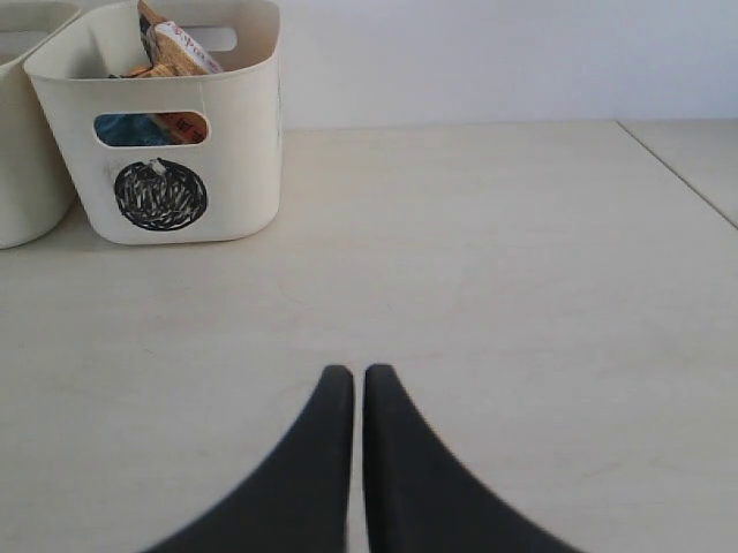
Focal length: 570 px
shallower of the surface at (x=569, y=324) and the surface at (x=248, y=403):
the surface at (x=248, y=403)
camera depth of the circle-marked bin located at (x=231, y=172):
43.8 cm
camera range to the table located at (x=518, y=287):
42.9 cm
distance from camera to the surface at (x=242, y=493):
7.1 cm
range to the surface at (x=735, y=186):
55.4 cm
the surface at (x=445, y=236) z-depth:
48.7 cm
